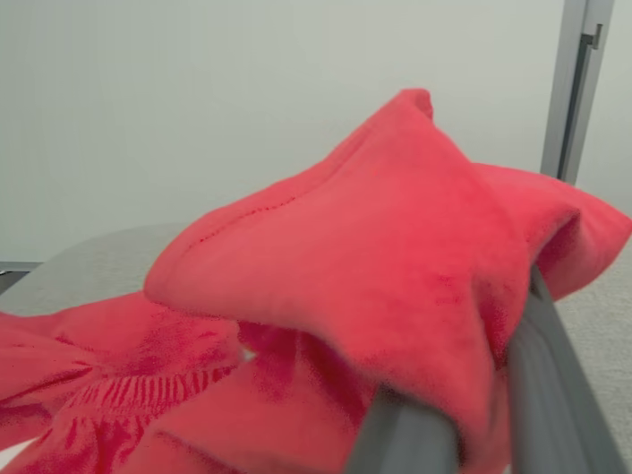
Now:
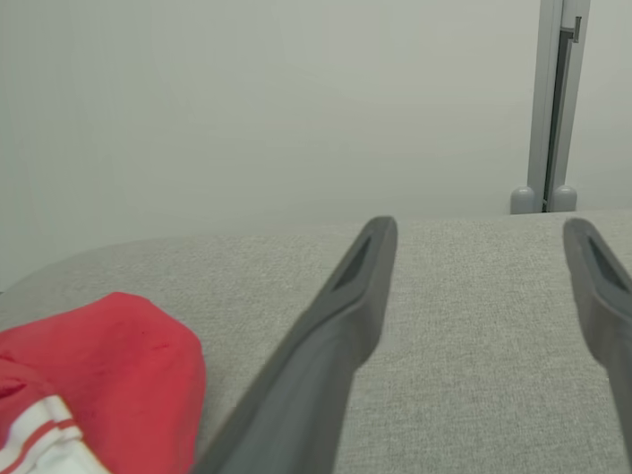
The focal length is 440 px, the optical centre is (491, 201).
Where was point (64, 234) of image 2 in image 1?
[84, 209]
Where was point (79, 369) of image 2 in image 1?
[131, 353]
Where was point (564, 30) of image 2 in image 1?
[584, 36]
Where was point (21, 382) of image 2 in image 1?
[87, 366]
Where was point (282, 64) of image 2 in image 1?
[306, 55]
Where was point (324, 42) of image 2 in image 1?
[349, 36]
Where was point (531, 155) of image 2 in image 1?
[544, 156]
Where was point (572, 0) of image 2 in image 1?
[595, 6]
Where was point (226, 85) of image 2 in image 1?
[250, 73]
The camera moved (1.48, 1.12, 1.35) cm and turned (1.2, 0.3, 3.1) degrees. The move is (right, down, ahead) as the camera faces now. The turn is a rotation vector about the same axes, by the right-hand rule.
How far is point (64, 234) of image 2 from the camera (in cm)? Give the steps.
Match in image 1: (84, 209)
Lens distortion: too large to triangulate
Depth by eye ≈ 65.6 cm
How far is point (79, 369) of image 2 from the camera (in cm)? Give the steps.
Match in image 1: (131, 353)
Lens distortion: too large to triangulate
Depth by eye ≈ 18.3 cm
